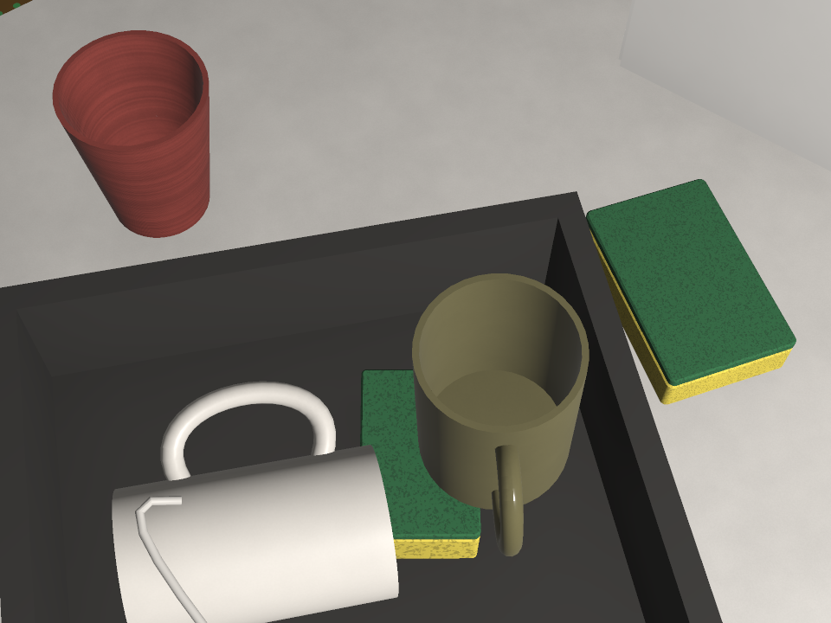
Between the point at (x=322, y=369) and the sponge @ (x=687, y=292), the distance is 201 mm.
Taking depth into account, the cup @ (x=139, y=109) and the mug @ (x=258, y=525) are 291 mm apart.
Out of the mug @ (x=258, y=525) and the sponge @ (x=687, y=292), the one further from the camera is the sponge.
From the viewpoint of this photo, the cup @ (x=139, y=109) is 703 mm away.
